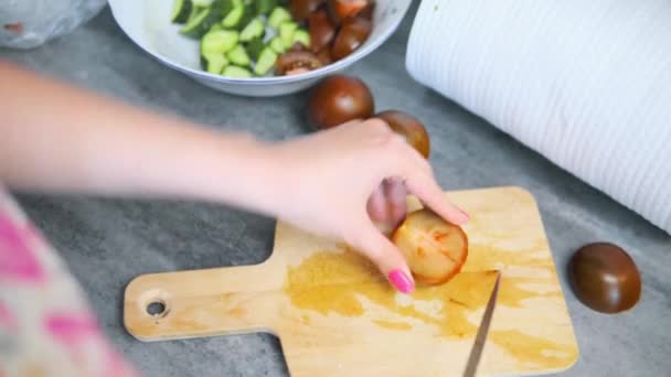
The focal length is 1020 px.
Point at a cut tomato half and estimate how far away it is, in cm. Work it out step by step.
Location: (432, 246)
Opposite edges: (405, 218), (456, 273)
Span in the image = sqrt((456 - 405)^2 + (273 - 218)^2) = 75 px
Real span ≈ 4.7 cm
Depth = focal length * real span / span in the image = 1020 * 4.7 / 75 = 63.9 cm
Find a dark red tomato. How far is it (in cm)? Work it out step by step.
Location: (605, 278)
Opposite edges: (575, 252), (635, 303)
Span in the image = sqrt((635 - 575)^2 + (303 - 252)^2) = 79 px
Real span ≈ 5.0 cm
Depth = focal length * real span / span in the image = 1020 * 5.0 / 79 = 64.6 cm
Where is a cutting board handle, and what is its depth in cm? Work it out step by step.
Location: (202, 302)
Opposite edges: (124, 311), (278, 294)
Span in the image = sqrt((278 - 124)^2 + (311 - 294)^2) = 155 px
Real span ≈ 10.0 cm
Depth = focal length * real span / span in the image = 1020 * 10.0 / 155 = 65.8 cm
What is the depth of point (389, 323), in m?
0.646
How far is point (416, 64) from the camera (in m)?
0.734
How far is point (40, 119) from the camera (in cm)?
51.8
